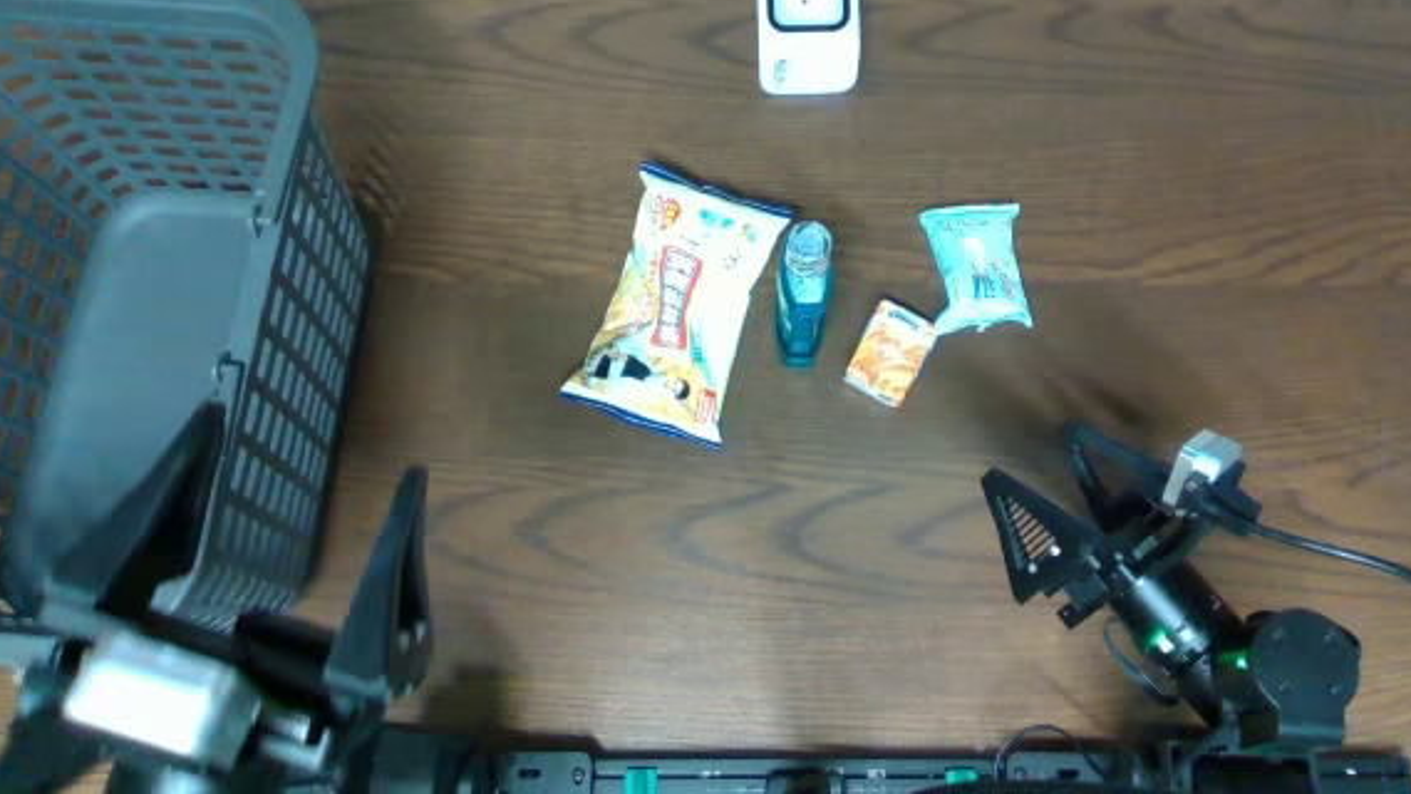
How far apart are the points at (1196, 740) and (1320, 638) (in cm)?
10.2
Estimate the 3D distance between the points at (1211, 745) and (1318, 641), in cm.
9.5
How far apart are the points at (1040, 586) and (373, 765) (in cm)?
41.7
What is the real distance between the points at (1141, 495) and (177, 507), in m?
0.572
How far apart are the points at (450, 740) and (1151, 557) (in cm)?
44.1
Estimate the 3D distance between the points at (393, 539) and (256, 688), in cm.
7.8
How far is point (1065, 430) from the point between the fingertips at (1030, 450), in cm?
4.7
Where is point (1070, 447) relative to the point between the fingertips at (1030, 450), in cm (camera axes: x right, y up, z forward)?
3.5, -0.1, 3.4
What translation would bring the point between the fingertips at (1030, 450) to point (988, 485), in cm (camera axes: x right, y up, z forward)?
-3.5, -1.8, -3.5
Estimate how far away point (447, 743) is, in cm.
70.2
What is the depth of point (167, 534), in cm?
43.0
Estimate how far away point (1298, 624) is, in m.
0.595
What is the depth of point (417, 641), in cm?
43.1
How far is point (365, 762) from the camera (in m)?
0.689
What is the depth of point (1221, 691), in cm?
63.2
